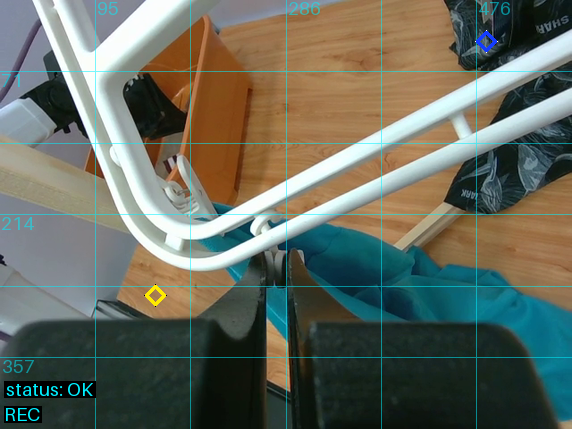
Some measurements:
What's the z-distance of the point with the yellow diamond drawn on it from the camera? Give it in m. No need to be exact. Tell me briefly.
Somewhere near 0.68 m.
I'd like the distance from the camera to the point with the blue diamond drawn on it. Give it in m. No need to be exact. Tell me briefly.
It's 0.45 m away.
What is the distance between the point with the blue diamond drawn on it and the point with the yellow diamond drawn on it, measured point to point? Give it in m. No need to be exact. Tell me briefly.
About 0.69 m.
